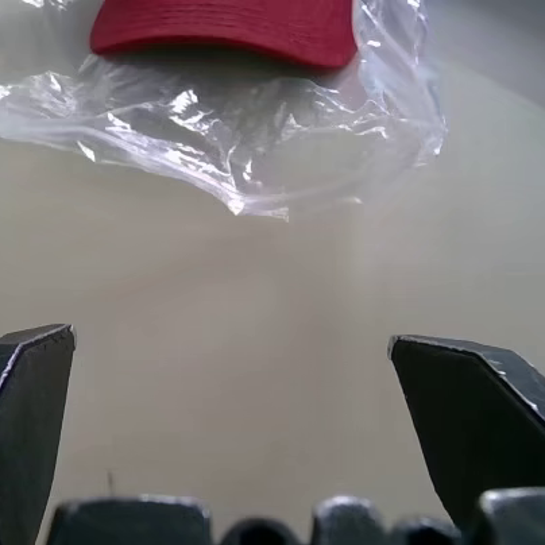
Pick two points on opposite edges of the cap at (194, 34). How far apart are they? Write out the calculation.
True span ≈ 12.6 cm
Edges: (91, 34), (352, 34)
Span in pixels = 352 − 91 = 261 px
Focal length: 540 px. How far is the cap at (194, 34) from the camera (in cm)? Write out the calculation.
Distance = focal length × true span / span in pixels = 540 × 12.6 / 261 = 26.1 cm
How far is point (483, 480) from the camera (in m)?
0.074
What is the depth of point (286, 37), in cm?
23.7
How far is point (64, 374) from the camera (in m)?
0.096
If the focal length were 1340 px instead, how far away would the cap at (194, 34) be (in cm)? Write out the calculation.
Distance = focal length × true span / span in pixels = 1340 × 12.6 / 261 = 64.7 cm
